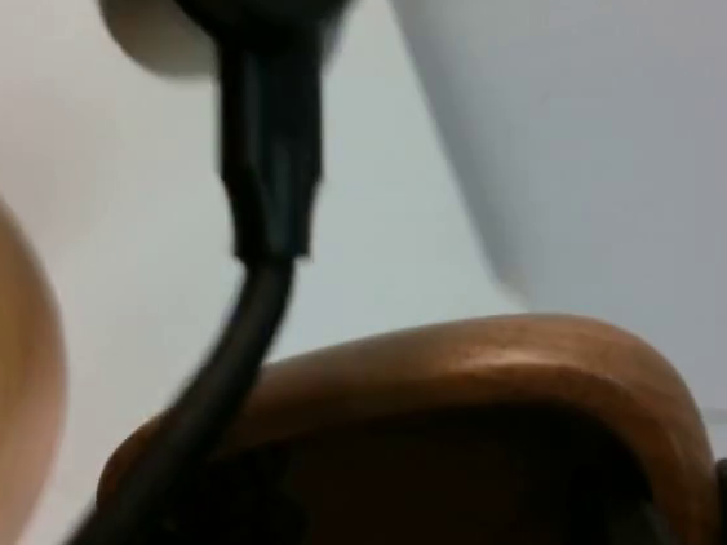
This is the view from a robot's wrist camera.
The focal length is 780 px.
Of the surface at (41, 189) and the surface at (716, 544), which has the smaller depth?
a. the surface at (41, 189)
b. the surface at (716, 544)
b
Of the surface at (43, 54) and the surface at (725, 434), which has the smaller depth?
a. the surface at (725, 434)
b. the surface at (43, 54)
b
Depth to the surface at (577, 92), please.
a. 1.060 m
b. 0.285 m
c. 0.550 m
c
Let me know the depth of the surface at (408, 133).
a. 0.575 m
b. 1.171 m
a
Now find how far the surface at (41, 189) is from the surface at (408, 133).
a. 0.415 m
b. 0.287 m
b
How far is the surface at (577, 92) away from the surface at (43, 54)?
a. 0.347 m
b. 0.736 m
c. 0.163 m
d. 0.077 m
a
